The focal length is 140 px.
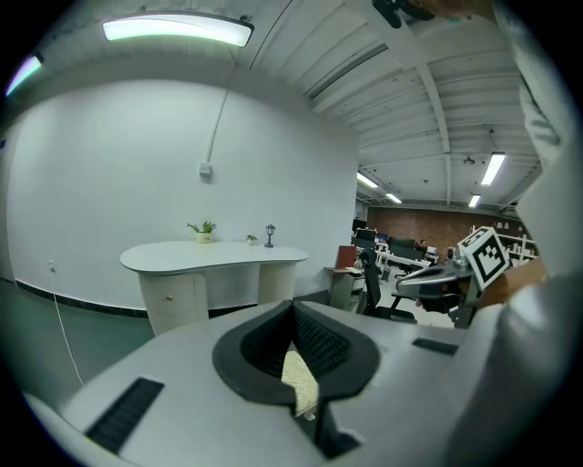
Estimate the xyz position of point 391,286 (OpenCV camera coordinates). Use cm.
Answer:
(244.0, 132.0, 285.2)

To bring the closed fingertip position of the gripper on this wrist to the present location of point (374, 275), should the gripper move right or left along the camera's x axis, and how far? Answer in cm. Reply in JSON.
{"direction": "right", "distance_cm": 96.4}

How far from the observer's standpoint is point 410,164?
268.5 centimetres

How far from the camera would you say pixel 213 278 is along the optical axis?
1163 mm

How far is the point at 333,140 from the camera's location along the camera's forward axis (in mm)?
1800

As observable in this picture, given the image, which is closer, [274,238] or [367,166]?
[274,238]

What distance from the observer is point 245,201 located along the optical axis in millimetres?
1257

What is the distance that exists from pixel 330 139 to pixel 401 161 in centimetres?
242.3

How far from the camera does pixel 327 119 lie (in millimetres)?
1685

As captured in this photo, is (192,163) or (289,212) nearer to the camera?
(192,163)

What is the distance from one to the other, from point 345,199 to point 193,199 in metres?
2.021

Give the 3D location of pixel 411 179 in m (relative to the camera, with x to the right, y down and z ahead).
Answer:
(3.820, -1.751, 3.444)

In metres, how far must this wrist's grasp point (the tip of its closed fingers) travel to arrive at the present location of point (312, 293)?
2.039

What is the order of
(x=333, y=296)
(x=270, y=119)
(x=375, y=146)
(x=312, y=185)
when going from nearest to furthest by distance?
(x=270, y=119) < (x=312, y=185) < (x=333, y=296) < (x=375, y=146)

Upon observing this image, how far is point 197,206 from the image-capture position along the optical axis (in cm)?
102.9

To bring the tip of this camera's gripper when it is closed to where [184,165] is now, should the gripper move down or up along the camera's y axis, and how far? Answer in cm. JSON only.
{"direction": "up", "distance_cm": 62.7}

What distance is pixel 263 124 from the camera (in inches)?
48.10

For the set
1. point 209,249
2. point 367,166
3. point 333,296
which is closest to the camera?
point 209,249

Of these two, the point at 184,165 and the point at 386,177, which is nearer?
the point at 184,165

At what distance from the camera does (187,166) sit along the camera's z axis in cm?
92.7

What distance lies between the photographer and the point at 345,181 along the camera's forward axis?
204.1cm

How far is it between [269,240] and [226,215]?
1.491ft

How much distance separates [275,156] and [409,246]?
386.4 centimetres

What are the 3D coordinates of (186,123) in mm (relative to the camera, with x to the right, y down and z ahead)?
(-937, -972, 835)

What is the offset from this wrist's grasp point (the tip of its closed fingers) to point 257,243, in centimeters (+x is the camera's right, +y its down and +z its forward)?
(-33.8, 4.5, 115.6)

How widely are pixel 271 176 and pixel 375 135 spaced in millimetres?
2371

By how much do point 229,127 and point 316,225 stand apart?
149.4 cm
